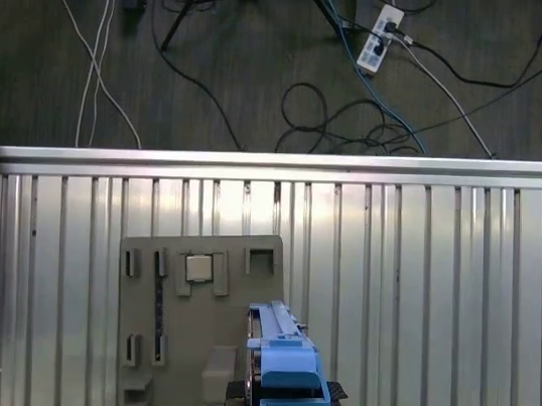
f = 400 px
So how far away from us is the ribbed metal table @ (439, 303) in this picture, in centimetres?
I'd estimate 52.7 centimetres.
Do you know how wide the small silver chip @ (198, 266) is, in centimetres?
Just about 3.3 centimetres.
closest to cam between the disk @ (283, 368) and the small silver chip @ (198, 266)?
It looks like the disk is nearer.
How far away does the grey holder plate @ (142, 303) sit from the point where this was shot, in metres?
0.514 metres from the camera.
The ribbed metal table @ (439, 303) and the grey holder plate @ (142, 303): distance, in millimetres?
I get 389 millimetres.
